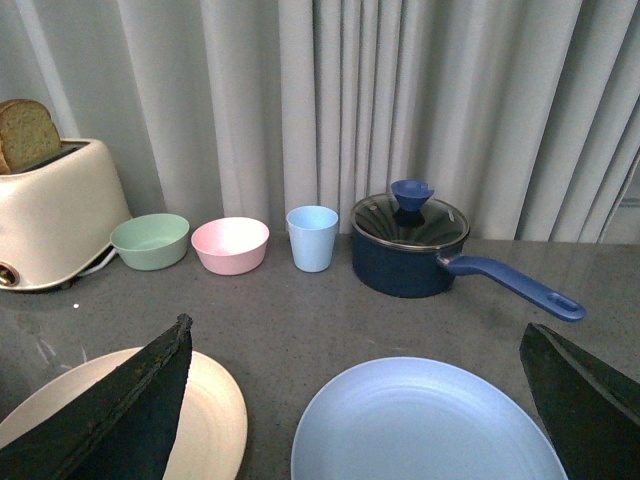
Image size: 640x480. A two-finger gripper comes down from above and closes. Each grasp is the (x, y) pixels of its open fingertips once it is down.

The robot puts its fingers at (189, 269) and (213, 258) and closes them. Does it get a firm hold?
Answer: Yes

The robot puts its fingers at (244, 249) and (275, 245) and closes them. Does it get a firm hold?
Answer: Yes

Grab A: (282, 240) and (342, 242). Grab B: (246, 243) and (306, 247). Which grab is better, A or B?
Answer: A

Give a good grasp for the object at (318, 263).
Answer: [[282, 242], [342, 243]]

